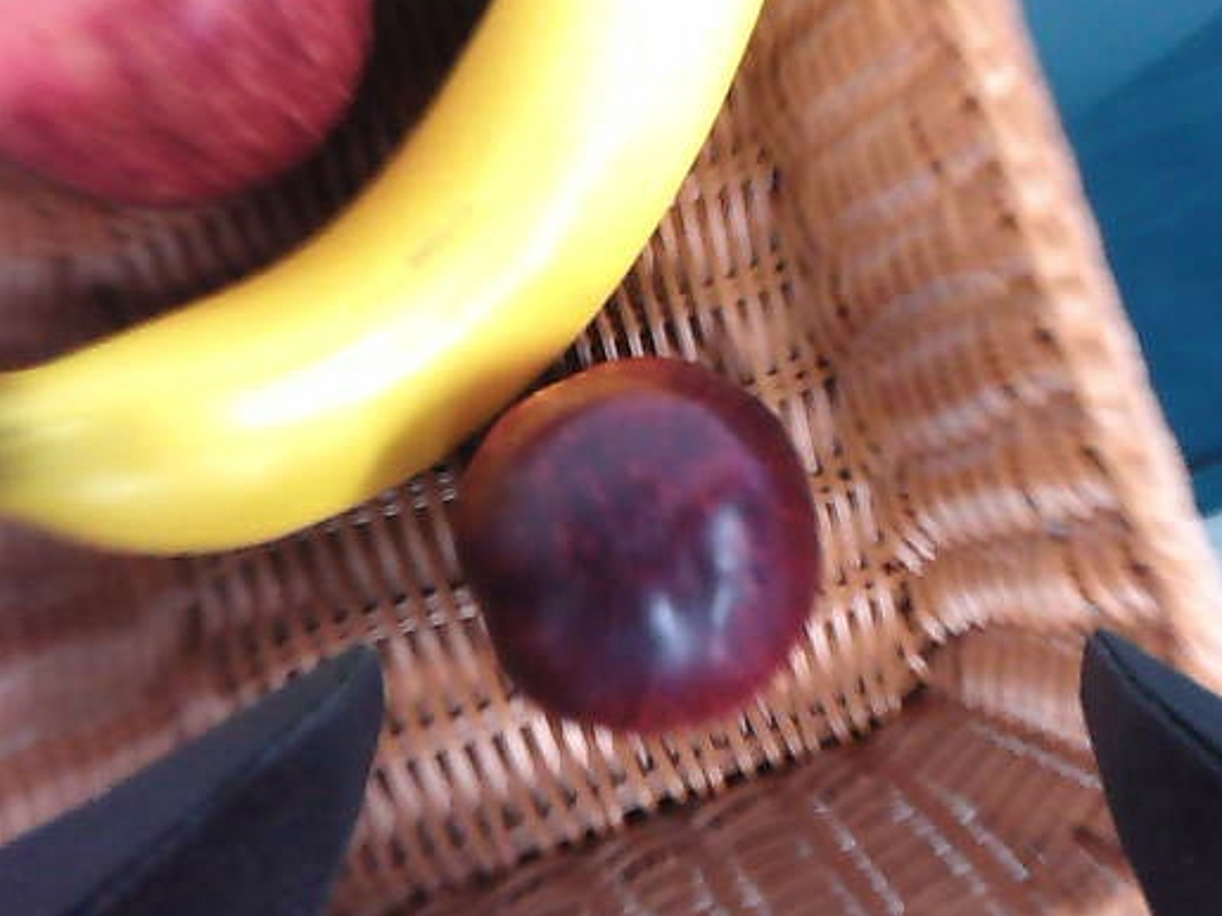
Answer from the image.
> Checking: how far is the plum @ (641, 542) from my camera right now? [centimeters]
That's 15.3 cm.
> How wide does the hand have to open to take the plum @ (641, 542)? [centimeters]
Something like 5.4 cm.
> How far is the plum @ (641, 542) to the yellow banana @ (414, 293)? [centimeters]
Roughly 5.5 cm in a straight line.
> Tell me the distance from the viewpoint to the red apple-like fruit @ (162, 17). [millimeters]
The depth is 149 mm.
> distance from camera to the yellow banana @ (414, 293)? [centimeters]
Looks like 16.8 cm.
